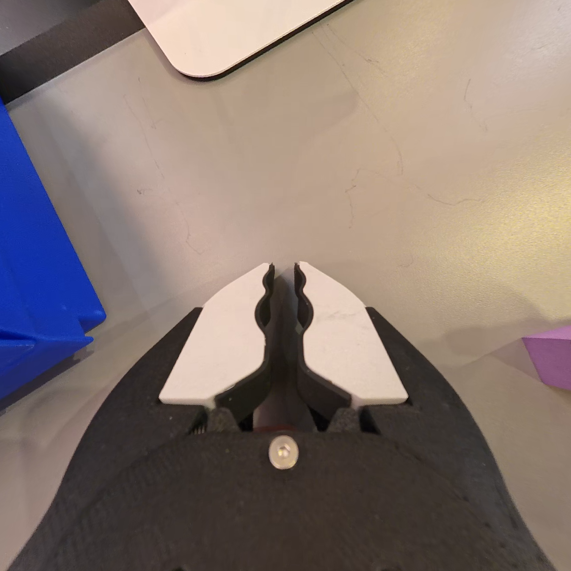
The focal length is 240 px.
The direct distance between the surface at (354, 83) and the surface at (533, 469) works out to twenty-five centimetres.
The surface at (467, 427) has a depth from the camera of six centimetres.
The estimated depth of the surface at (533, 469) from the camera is twelve centimetres.
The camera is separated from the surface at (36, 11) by twenty centimetres.
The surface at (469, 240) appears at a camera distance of fourteen centimetres.
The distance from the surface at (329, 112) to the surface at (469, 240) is twelve centimetres.
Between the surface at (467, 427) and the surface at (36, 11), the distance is thirty-nine centimetres.
